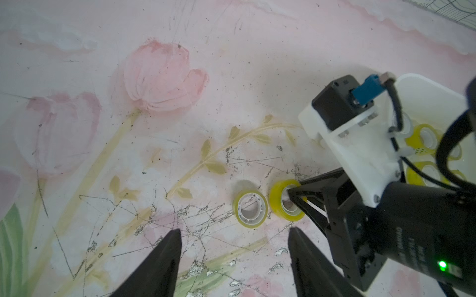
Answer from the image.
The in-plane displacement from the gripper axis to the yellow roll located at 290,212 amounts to 7.1 centimeters right and 8.3 centimeters down.
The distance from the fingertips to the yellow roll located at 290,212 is 14.3 centimeters.
